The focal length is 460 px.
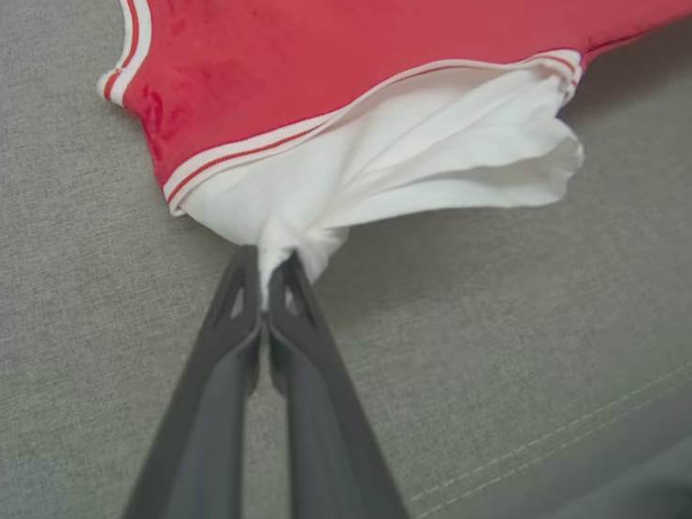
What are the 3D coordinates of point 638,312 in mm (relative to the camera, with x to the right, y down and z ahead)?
(125, 22, 227)

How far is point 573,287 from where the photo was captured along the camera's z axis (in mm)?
219

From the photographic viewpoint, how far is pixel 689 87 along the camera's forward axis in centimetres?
28.9

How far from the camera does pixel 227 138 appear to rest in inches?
7.65

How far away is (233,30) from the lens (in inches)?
9.20

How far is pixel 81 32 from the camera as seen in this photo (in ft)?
0.73

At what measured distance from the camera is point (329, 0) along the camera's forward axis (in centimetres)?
26.0

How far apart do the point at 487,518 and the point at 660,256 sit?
0.469ft

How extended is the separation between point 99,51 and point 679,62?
0.33m

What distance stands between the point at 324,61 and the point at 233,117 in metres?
0.06

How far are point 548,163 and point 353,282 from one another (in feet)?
0.27

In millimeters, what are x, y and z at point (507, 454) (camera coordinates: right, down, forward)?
(60, 74, 193)

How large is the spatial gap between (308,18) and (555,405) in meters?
0.22

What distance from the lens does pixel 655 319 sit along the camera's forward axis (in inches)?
9.06

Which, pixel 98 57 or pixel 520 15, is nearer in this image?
pixel 98 57

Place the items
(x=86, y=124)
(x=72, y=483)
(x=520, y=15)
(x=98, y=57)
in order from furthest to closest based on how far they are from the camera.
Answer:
(x=520, y=15) > (x=98, y=57) > (x=86, y=124) > (x=72, y=483)

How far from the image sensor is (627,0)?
298 millimetres

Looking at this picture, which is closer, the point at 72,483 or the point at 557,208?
the point at 72,483

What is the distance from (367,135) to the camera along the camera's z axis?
161mm

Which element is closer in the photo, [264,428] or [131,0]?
[264,428]

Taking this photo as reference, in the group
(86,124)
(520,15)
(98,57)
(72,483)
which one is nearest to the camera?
(72,483)

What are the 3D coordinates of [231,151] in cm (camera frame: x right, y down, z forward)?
(-4.7, -4.5, 18.3)

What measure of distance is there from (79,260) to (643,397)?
0.804 ft
